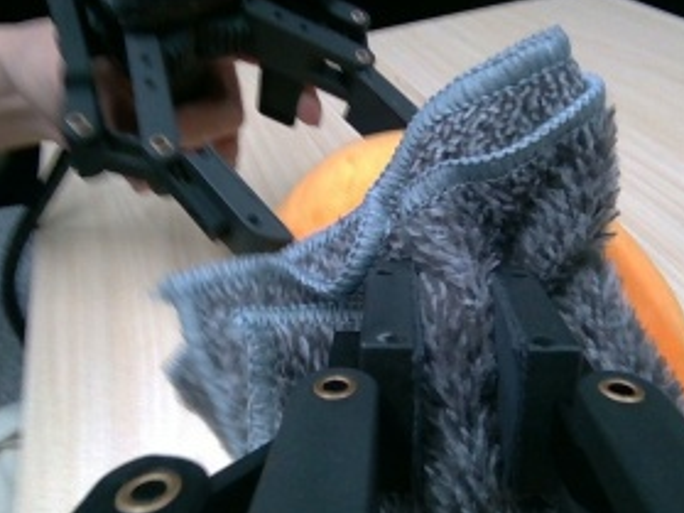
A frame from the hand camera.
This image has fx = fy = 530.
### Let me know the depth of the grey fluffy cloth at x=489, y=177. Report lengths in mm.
93

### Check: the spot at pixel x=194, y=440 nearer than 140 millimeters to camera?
No

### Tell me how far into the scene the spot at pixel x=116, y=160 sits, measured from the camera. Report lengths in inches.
7.9

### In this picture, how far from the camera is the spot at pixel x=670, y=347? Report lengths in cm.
10.6

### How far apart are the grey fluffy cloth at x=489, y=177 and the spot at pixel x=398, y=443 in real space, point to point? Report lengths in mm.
48

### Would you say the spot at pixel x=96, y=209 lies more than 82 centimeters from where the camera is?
No

